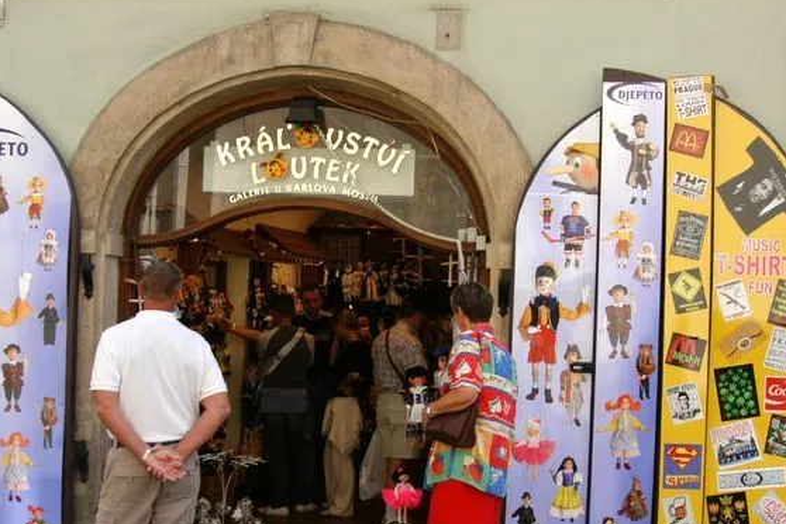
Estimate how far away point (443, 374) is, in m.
5.801
